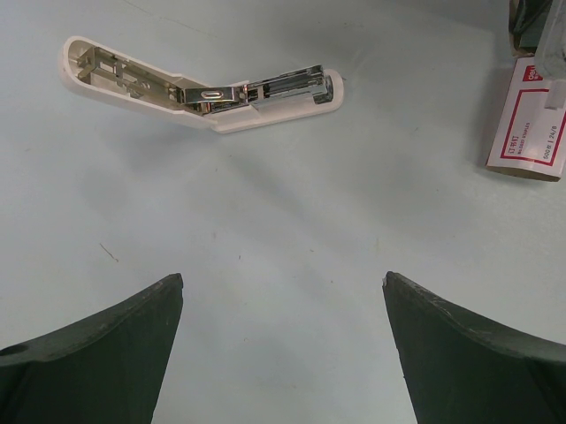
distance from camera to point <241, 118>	26 centimeters
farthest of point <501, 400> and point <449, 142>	point <449, 142>
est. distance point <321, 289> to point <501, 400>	18 centimeters
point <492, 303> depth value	21 centimeters
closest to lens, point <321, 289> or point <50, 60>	point <321, 289>
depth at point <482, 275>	21 centimeters
